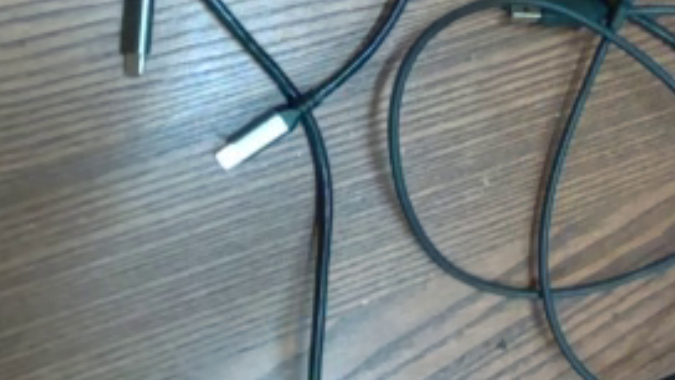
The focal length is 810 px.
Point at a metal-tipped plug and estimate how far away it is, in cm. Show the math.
Position in the image: (274, 125)
Edges: (220, 160), (294, 110)
Span in pixels = √((294 − 220)² + (160 − 110)²) = 89 px
Actual span ≈ 3.3 cm
Depth = focal length × actual span ÷ span in pixels = 810 × 3.3 ÷ 89 = 30.0 cm
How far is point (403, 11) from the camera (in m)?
0.32
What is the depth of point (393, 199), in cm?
32.0
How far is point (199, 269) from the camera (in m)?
0.30
